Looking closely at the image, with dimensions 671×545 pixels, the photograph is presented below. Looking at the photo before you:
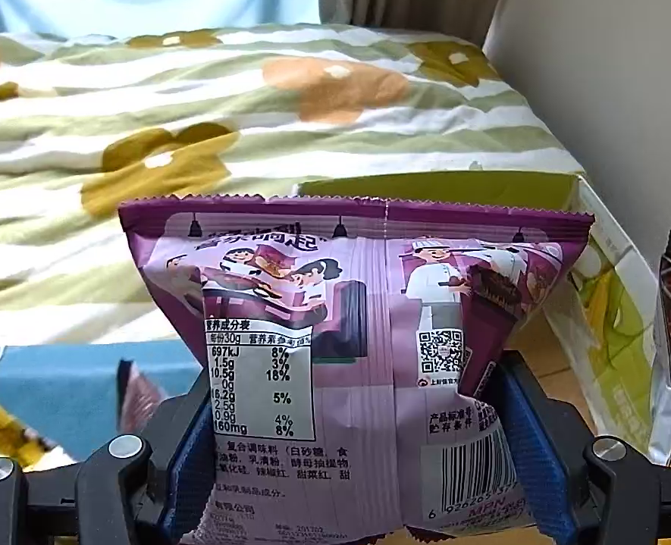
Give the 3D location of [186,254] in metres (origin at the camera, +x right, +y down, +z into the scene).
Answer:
(-0.034, -0.004, 0.103)

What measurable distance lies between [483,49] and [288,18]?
62.6cm

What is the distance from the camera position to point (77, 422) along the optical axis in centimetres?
32.4

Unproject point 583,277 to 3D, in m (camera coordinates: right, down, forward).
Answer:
(0.215, 0.007, 0.366)

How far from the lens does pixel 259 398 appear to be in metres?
0.095

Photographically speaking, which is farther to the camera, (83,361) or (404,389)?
(83,361)

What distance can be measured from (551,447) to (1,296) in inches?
29.00

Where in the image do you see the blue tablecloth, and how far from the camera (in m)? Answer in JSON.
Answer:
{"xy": [66, 380], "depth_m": 0.344}

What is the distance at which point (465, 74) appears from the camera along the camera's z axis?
1058 mm

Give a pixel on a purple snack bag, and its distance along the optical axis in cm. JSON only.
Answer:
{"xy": [362, 349], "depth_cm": 9.6}

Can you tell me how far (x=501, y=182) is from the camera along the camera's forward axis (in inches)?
14.20

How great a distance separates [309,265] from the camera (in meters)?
0.103

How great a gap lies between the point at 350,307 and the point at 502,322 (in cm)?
3.5

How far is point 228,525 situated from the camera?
9.9 centimetres

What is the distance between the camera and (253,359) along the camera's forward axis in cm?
9.5

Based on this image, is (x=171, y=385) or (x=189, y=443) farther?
(x=171, y=385)

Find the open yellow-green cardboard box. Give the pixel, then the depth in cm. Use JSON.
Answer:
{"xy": [620, 305], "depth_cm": 32.6}

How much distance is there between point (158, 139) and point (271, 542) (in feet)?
2.672

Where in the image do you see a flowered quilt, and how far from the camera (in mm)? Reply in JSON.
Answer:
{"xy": [142, 129], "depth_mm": 798}

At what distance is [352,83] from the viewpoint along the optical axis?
35.89 inches

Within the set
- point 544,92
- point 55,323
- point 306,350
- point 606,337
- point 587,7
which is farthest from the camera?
point 544,92
